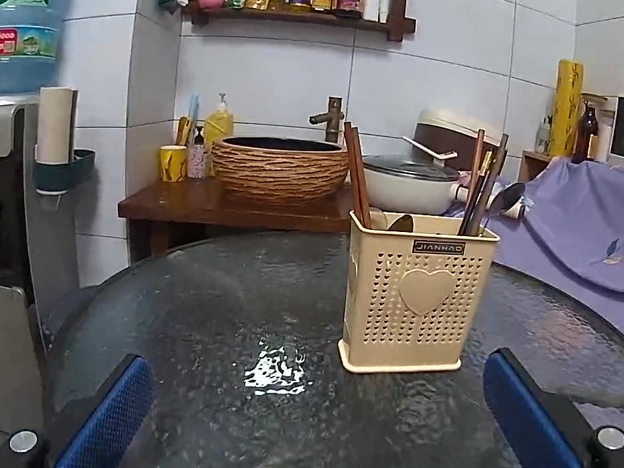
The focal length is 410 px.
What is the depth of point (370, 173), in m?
1.026
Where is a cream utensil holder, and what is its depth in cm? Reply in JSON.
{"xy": [417, 302], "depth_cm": 39.0}
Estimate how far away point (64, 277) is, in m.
0.969
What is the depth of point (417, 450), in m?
0.308
